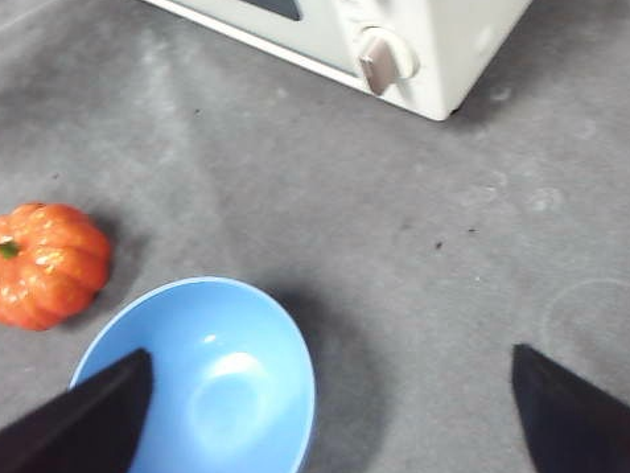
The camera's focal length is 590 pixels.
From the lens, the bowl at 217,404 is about 349 millimeters away.
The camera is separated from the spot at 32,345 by 407 millimeters.
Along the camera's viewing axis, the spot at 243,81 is 451 millimeters out.
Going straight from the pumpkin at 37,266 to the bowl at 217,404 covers 140 millimeters.
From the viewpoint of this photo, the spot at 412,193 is 374 millimeters away.
